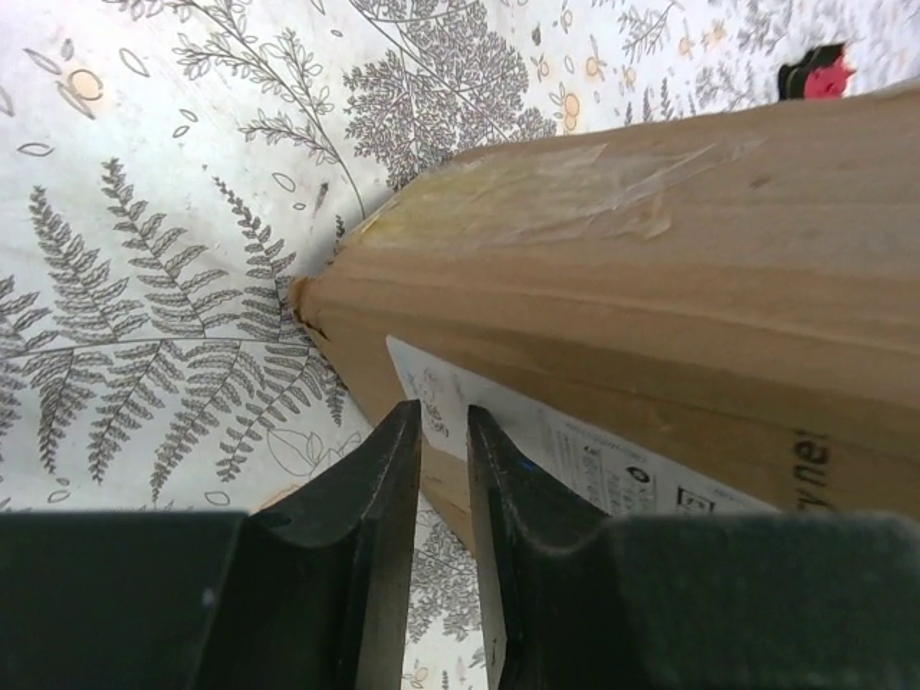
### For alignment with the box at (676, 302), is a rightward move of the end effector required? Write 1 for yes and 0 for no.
1

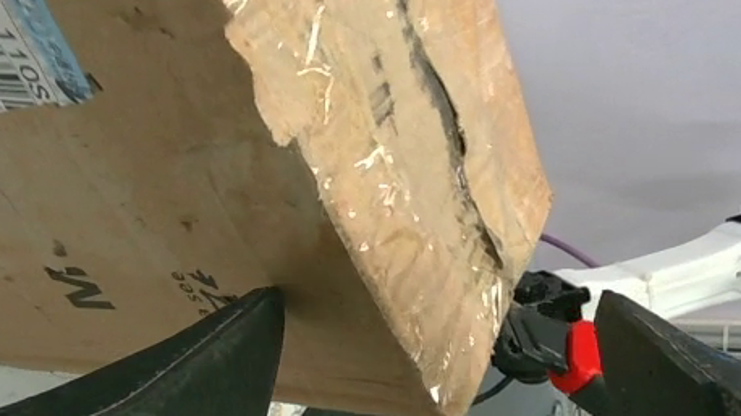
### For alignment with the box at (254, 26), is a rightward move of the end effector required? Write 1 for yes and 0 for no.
0

